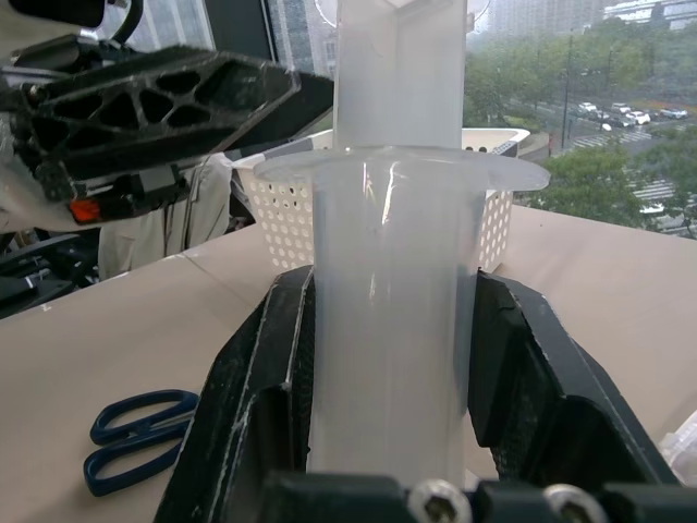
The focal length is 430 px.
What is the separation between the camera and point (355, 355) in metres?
0.083

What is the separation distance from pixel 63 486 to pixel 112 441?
35 millimetres

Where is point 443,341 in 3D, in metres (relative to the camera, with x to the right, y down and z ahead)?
(0.018, 0.015, 0.080)

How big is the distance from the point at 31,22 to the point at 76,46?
0.012 meters

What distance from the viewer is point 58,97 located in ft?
0.323

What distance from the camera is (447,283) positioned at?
7.9 centimetres

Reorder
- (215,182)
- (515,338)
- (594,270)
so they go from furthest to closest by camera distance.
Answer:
(215,182) → (594,270) → (515,338)

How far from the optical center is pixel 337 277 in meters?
0.083

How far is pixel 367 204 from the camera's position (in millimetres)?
80

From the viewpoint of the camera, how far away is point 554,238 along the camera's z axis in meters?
0.438

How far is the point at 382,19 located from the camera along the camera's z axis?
84mm

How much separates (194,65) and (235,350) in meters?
0.065

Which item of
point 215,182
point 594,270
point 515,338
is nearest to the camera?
point 515,338

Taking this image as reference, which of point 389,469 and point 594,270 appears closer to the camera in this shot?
point 389,469

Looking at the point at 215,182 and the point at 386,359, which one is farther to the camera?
the point at 215,182

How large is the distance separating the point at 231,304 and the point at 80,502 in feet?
0.683

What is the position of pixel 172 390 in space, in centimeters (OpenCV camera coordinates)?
(-12.6, 9.5, 31.0)

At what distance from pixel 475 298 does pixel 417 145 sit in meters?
0.032

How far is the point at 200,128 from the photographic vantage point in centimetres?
9.6

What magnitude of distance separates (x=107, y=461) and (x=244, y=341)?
0.884 ft

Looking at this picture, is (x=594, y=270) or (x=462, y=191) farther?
(x=594, y=270)

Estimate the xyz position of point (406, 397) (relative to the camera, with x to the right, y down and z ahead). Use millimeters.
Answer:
(12, 26, 82)

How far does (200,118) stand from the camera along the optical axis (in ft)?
0.321
